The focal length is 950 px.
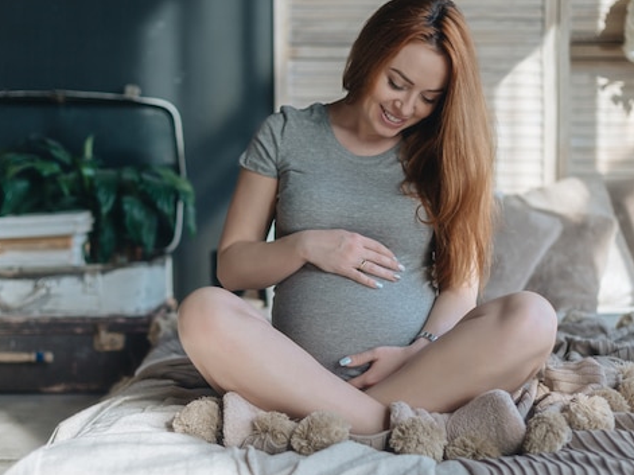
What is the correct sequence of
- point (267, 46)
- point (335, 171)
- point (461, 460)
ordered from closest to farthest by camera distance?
point (461, 460) < point (335, 171) < point (267, 46)

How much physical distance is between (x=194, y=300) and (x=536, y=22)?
247cm

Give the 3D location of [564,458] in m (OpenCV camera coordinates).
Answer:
(0.40, 0.36, 1.53)

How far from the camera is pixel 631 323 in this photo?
104 inches

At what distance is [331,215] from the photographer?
6.40 feet

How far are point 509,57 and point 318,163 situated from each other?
6.43 ft

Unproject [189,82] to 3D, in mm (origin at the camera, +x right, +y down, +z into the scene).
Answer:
(-509, -617, 3811)

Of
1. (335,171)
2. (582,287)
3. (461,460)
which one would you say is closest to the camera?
(461,460)

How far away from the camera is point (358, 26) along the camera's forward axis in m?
3.71

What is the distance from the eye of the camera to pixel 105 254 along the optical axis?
342 cm

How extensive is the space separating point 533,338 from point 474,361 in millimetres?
113

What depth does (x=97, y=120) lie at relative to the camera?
3.82 meters

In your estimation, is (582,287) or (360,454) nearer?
(360,454)

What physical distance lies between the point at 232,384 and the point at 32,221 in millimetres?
1842

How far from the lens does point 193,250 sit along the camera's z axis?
3878 mm

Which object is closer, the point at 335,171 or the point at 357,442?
the point at 357,442

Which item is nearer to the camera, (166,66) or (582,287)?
(582,287)

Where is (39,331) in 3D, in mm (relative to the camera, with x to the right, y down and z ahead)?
(-941, 320, 3277)

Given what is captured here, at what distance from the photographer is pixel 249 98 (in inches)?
149

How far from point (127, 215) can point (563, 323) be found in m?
1.56

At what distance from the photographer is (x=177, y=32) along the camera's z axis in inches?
149

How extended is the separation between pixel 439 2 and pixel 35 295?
1.96 m

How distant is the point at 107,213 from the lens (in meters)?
3.41
